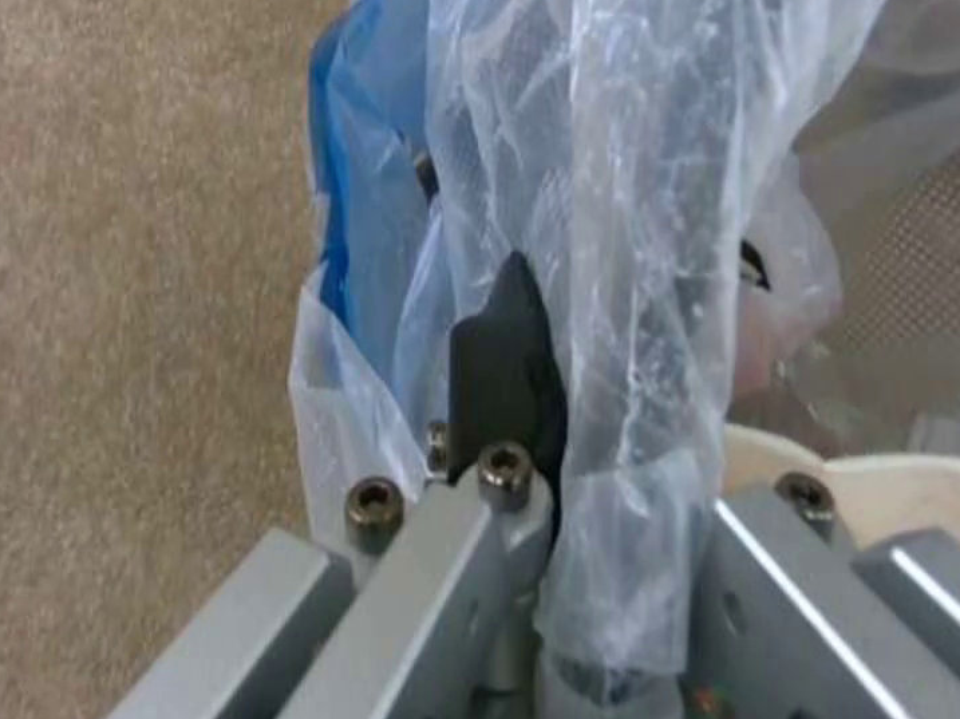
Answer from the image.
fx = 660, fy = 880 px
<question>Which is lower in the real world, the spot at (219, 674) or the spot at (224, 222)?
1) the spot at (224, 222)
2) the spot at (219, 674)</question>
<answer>1</answer>
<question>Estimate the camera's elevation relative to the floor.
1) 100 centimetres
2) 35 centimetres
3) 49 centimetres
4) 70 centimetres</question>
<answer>2</answer>
